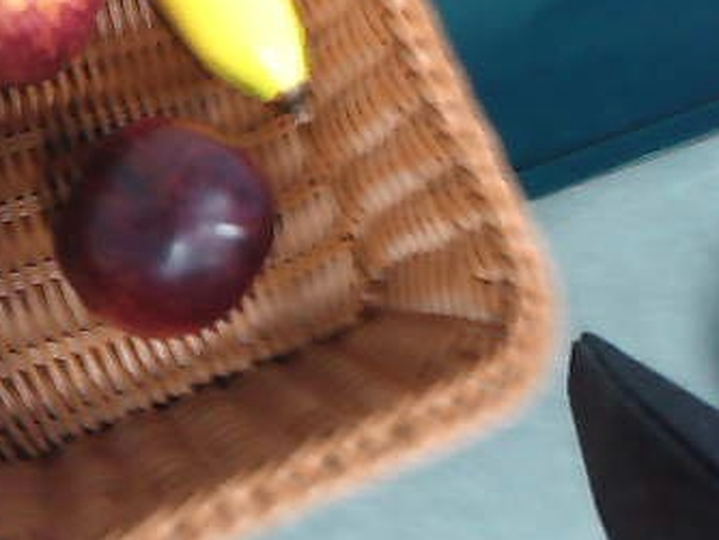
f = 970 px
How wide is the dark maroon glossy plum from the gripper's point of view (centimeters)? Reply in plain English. Close to 5.5 centimetres.
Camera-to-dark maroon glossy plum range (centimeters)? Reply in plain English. Around 24.9 centimetres.
